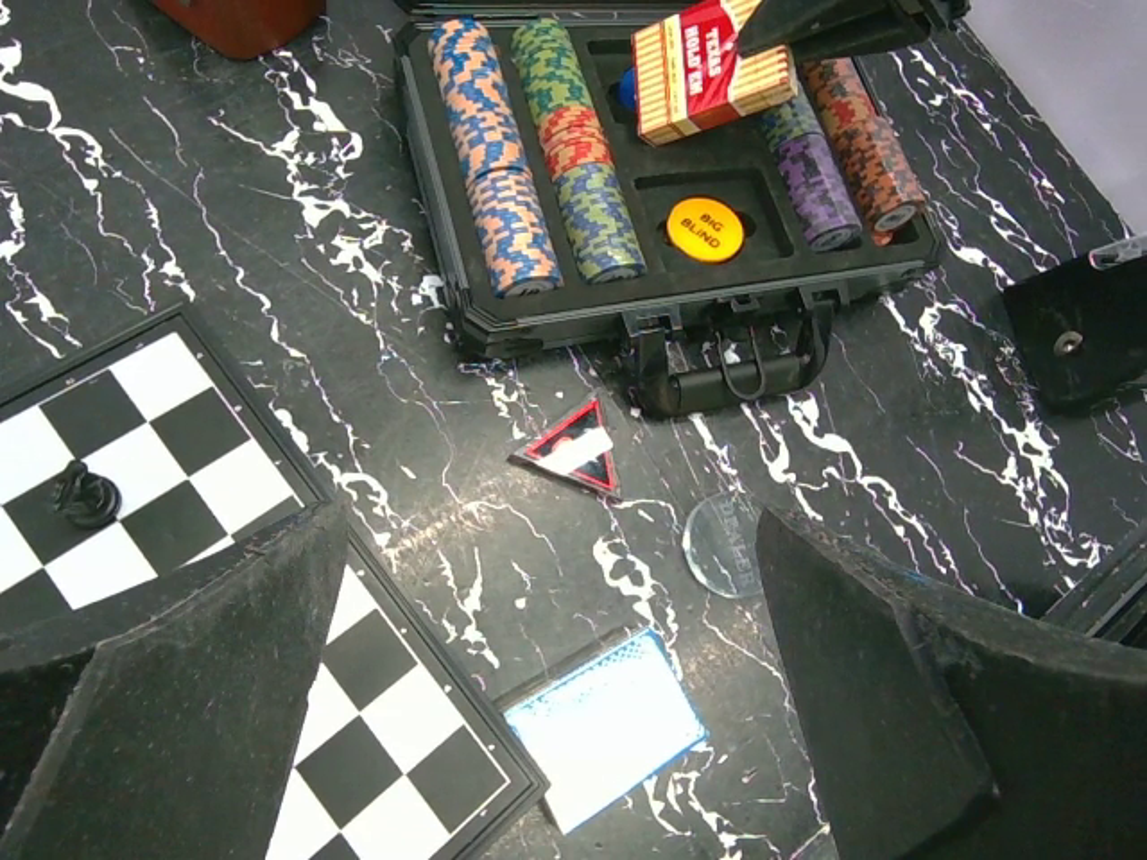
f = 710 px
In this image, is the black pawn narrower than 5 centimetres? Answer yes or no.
yes
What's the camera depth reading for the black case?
approximately 41.0 centimetres
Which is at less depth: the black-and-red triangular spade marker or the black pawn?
the black pawn
